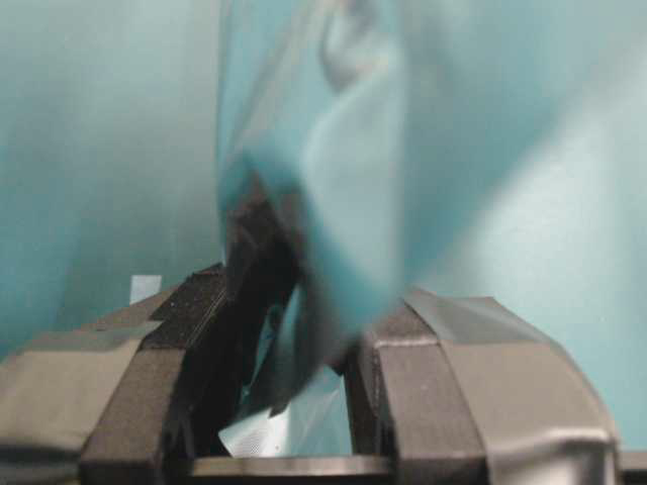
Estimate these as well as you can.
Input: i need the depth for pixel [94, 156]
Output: 140 millimeters
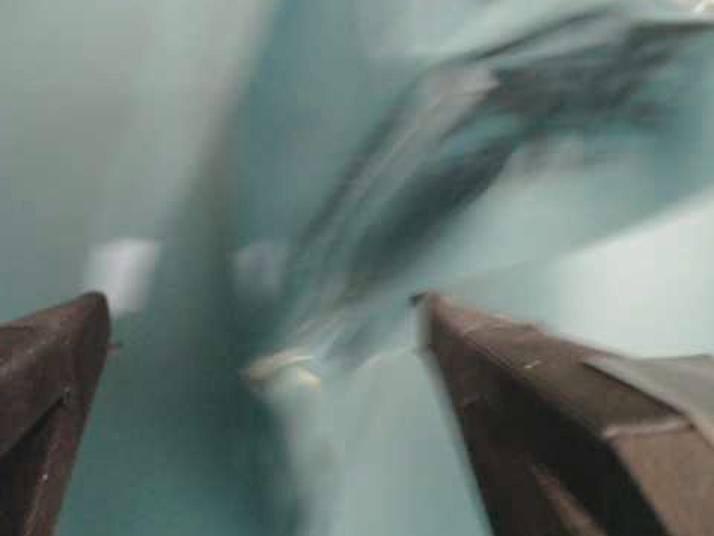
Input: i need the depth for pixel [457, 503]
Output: 174 millimeters
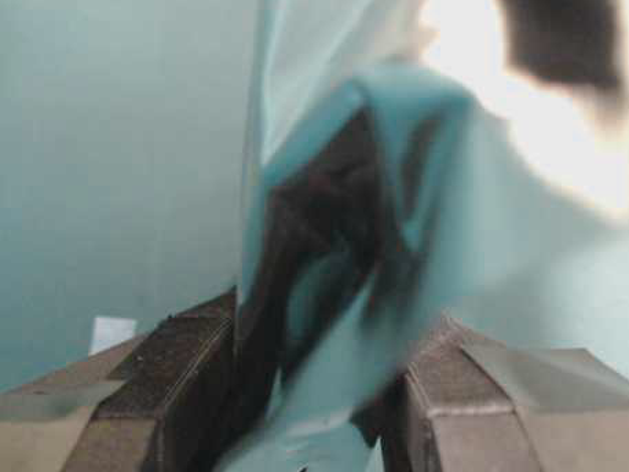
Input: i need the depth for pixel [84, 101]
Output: 150 millimeters
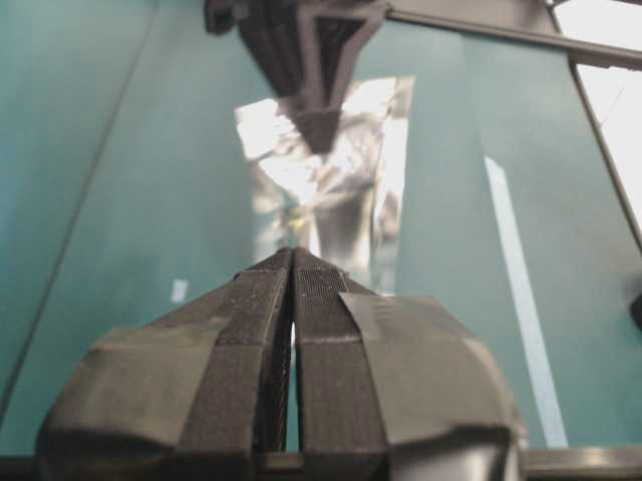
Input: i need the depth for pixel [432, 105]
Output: 513 millimeters
